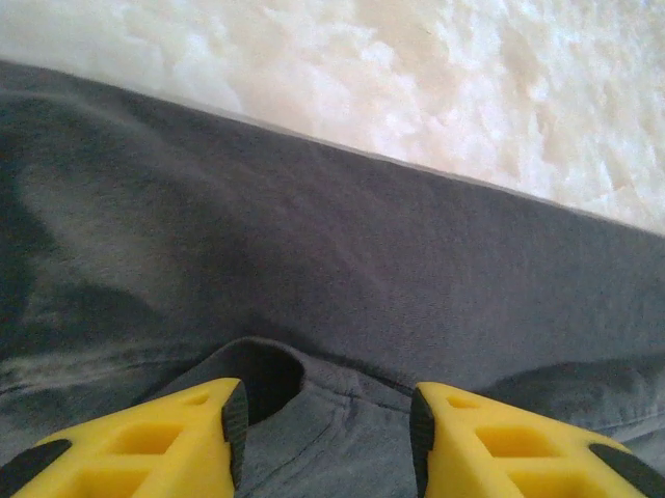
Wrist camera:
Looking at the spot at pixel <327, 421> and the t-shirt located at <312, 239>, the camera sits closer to the spot at pixel <327, 421>.
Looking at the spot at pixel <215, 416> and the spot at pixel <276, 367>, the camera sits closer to the spot at pixel <215, 416>.
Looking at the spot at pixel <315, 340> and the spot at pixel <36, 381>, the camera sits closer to the spot at pixel <36, 381>.
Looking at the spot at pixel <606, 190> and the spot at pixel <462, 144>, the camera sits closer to the spot at pixel <462, 144>.
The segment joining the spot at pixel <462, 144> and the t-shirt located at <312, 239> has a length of twelve centimetres.
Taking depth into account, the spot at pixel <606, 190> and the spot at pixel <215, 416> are thirty-three centimetres apart.
